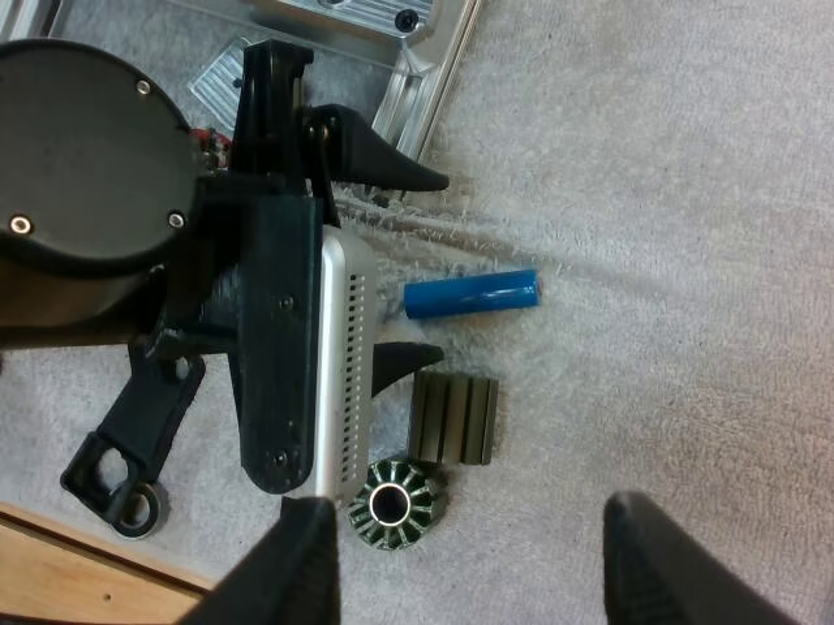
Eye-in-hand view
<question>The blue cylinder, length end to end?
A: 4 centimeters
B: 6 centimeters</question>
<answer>B</answer>
